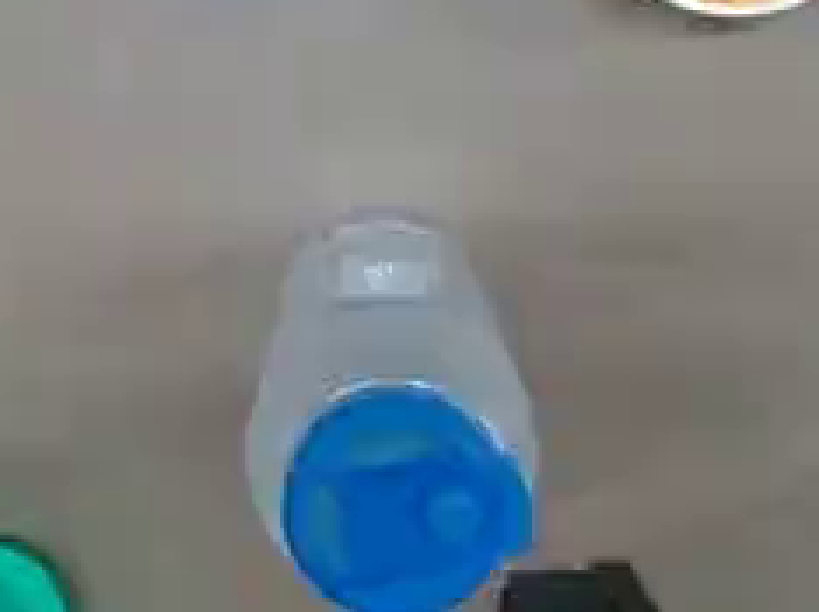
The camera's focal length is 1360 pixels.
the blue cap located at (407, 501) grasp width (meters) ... 0.062
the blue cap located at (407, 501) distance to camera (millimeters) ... 358
